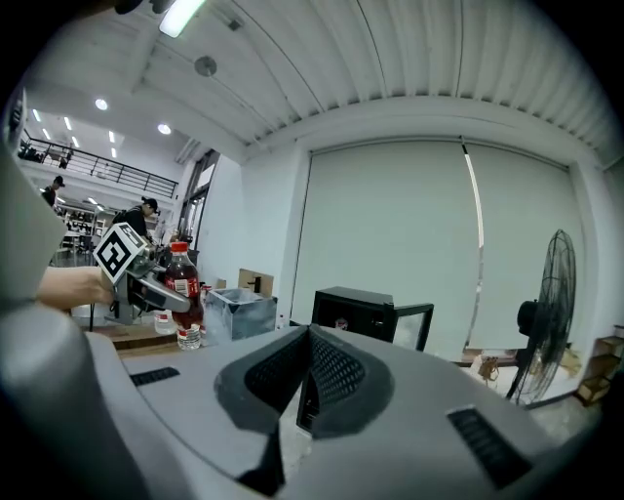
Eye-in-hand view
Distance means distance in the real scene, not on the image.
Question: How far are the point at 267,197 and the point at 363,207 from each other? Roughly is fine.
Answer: 1.0 m

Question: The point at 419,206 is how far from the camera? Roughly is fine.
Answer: 1.0 m

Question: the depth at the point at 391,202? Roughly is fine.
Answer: 1.1 m

